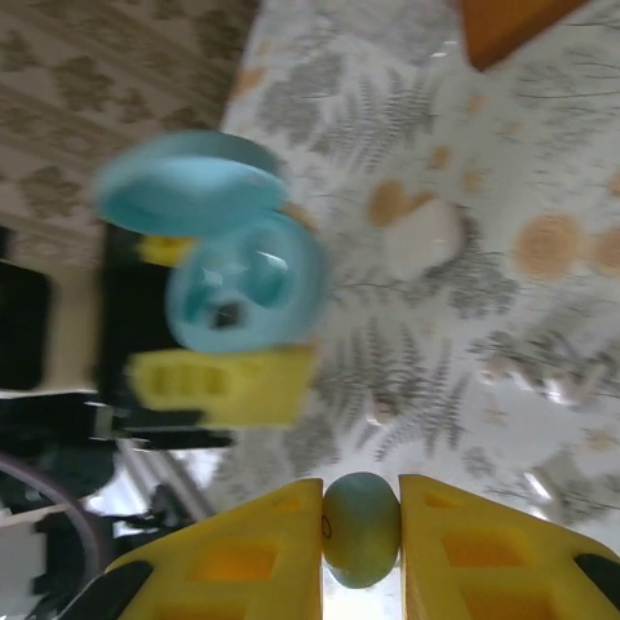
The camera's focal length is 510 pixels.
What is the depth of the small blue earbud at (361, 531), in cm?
8.4
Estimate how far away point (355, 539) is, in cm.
8.4
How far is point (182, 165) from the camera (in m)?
0.127
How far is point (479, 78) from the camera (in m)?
0.356
